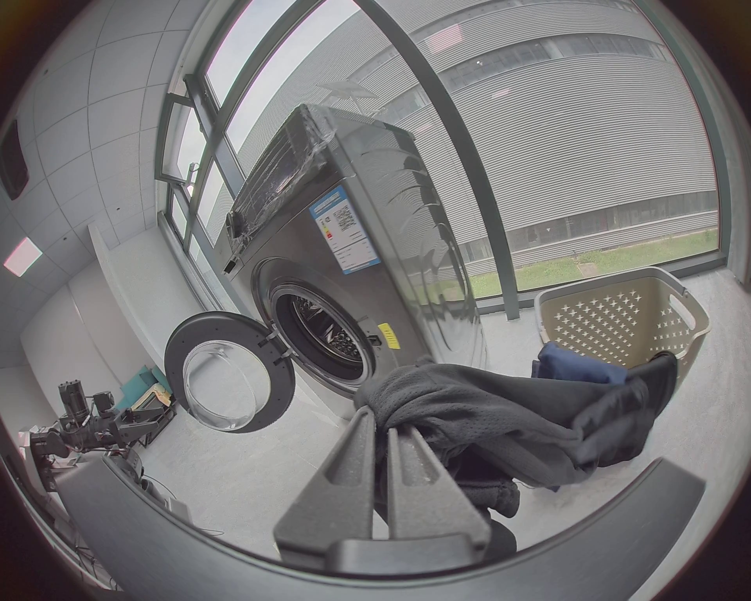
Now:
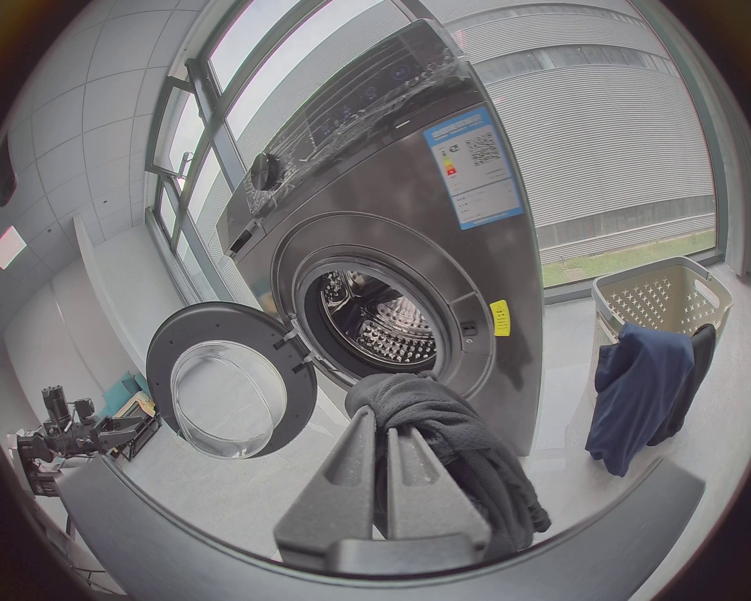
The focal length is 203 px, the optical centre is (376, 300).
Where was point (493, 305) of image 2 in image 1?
[380, 326]
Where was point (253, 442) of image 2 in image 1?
[241, 418]
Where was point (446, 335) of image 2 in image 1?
[361, 344]
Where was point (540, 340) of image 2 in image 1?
[426, 356]
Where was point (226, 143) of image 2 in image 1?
[227, 156]
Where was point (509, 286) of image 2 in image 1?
[387, 313]
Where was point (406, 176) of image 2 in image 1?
[307, 238]
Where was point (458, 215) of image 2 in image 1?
[340, 265]
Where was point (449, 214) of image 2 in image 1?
[335, 263]
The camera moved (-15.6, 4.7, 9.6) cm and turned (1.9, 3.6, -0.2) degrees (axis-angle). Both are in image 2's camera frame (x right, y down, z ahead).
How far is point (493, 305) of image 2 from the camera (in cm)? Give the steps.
In image 1: (380, 326)
Lens distortion: too large to triangulate
Estimated depth ≈ 22.8 cm
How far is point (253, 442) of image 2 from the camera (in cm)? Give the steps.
In image 1: (241, 418)
Lens distortion: too large to triangulate
Estimated depth ≈ 40.0 cm
